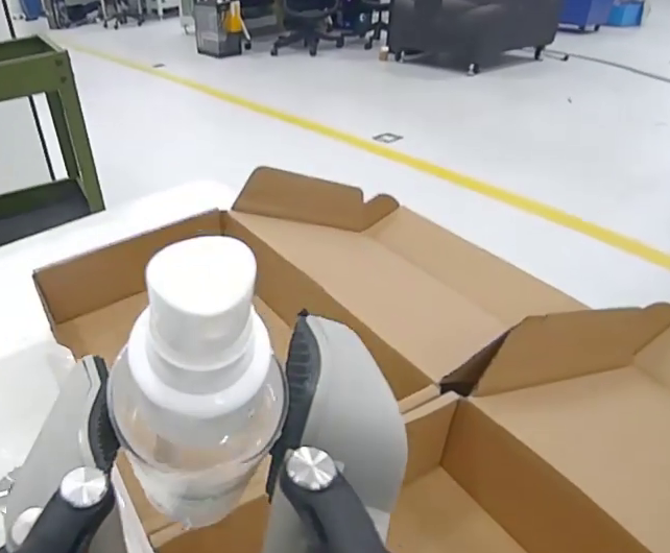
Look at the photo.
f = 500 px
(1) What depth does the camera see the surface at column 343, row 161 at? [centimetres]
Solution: Its depth is about 243.9 centimetres.
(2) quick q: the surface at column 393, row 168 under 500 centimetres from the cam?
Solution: Yes
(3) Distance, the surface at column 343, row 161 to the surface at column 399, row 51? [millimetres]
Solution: 1761 millimetres
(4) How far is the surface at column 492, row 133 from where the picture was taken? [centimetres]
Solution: 266.9 centimetres or so.
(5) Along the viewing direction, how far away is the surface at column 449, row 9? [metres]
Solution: The depth is 3.444 metres.
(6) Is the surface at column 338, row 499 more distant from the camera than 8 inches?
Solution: No
